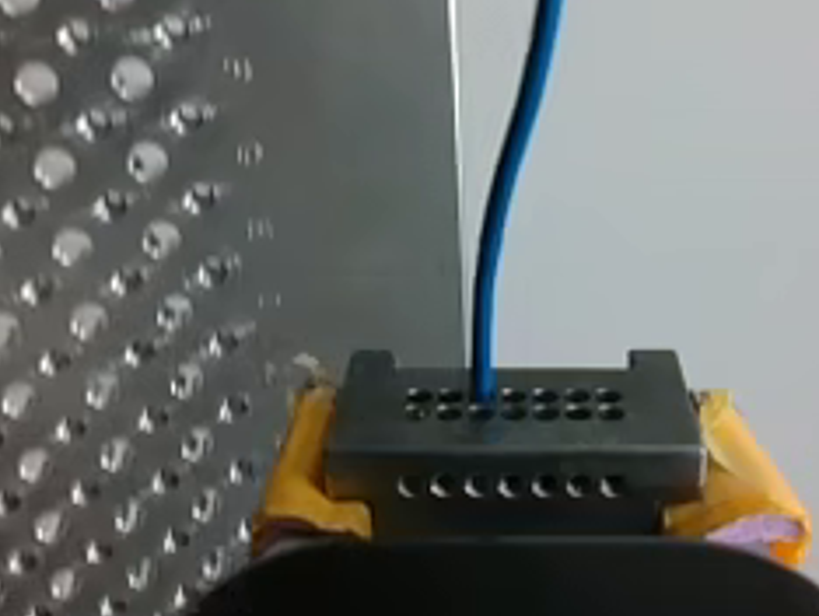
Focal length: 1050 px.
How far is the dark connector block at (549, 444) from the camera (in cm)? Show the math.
Physical size ≈ 4.0 cm
Endpoints: (327, 444), (701, 444)
Size in pixels = 701 - 327 = 374 px
Depth = focal length · physical size / size in pixels = 1050 · 4.0 / 374 = 11.2 cm
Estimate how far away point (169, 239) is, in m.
0.253
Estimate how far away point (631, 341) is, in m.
1.070
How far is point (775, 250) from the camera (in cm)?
106.0
